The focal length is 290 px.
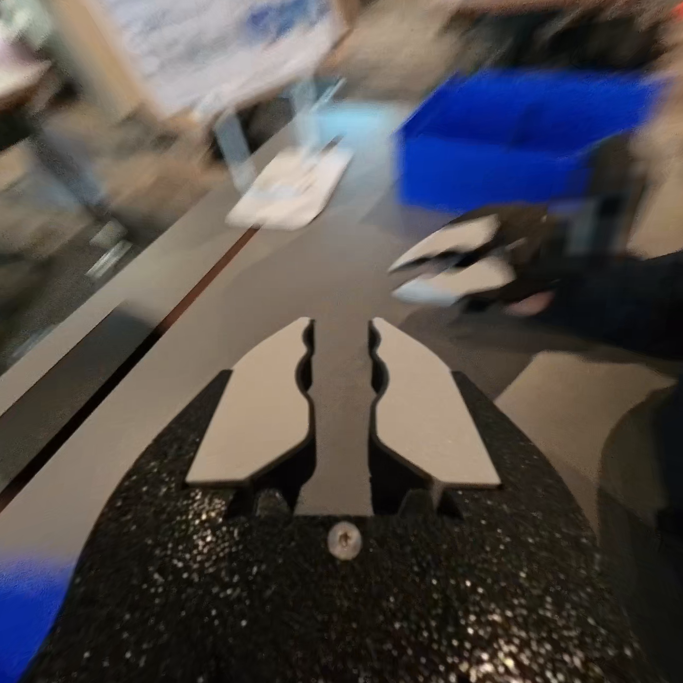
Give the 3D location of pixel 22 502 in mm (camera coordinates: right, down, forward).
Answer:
(-329, 166, 296)

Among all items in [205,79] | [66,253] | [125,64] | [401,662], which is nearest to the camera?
[401,662]

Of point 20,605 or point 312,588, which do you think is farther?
point 20,605

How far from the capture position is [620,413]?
264 millimetres

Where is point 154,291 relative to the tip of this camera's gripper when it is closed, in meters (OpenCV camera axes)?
(-0.286, -0.067, 0.294)

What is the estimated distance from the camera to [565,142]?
449mm

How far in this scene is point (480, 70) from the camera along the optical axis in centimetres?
226.2

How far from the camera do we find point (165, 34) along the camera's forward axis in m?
0.336

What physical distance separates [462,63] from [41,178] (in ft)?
10.775

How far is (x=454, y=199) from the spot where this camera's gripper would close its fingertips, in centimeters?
39.3

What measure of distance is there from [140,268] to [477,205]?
53.9cm

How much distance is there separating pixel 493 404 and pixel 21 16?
5.119 metres

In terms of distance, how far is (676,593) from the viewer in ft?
0.655

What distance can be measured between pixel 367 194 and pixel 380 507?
18.46 inches

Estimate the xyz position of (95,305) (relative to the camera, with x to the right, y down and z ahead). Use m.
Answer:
(-0.377, -0.056, 0.440)

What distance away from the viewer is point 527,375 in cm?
29.3

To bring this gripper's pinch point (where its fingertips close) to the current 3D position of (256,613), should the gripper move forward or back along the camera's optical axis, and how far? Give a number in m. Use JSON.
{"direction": "back", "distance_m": 0.102}

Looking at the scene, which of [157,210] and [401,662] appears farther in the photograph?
[157,210]

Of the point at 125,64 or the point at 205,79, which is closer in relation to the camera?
the point at 125,64

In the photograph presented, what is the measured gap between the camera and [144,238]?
5.875ft

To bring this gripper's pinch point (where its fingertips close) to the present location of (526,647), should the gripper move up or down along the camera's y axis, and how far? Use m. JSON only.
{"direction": "down", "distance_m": 0.051}

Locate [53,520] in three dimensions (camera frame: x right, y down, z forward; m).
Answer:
(-0.285, 0.177, 0.283)

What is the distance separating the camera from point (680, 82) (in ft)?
6.291

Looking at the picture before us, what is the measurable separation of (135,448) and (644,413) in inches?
19.81

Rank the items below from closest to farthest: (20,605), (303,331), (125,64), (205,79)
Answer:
(303,331)
(20,605)
(125,64)
(205,79)

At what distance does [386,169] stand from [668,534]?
1.913 feet

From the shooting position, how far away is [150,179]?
2.193 m
